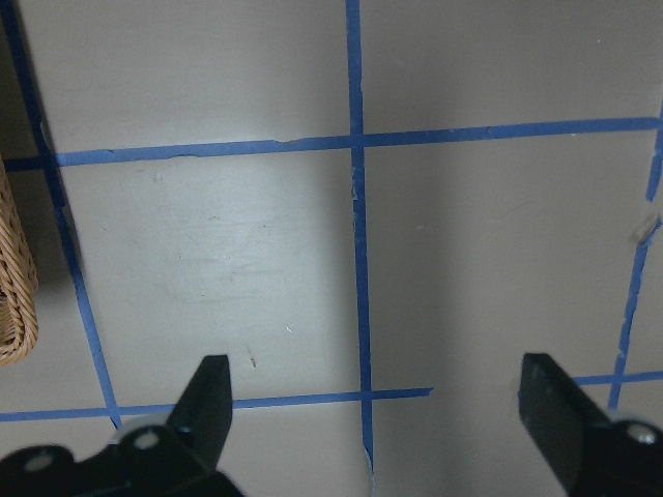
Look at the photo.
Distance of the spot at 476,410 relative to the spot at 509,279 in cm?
Around 14.0 centimeters, point to point.

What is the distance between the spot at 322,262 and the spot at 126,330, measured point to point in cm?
They're about 18.4 centimeters apart.

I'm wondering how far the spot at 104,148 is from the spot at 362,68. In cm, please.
20.4 centimeters or so.

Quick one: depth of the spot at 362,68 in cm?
It's roughly 35.5 centimeters from the lens.

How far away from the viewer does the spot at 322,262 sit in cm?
It's roughly 40.8 centimeters from the lens.

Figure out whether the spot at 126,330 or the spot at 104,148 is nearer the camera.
The spot at 104,148 is closest.

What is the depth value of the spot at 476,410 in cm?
Estimated at 46.8 centimeters.

